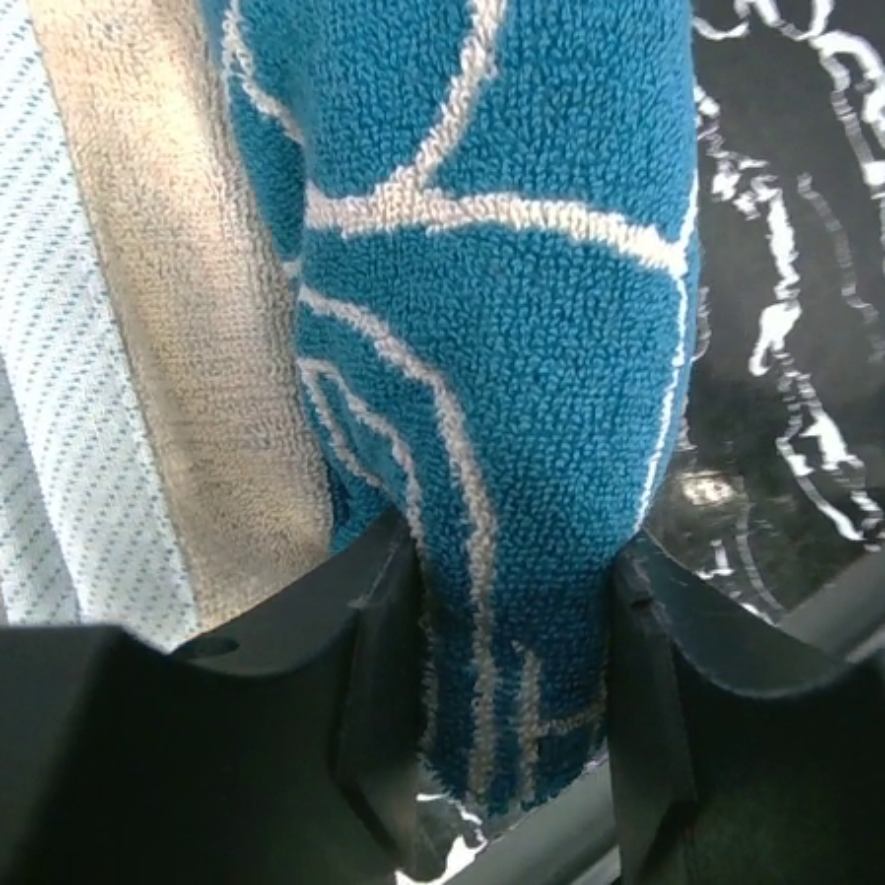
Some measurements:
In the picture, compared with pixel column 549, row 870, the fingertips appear higher.
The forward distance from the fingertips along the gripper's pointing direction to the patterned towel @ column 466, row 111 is 7 millimetres.
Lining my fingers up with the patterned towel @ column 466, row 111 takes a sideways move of 6 millimetres to the left.
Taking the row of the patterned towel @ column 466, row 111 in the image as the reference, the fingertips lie below it.
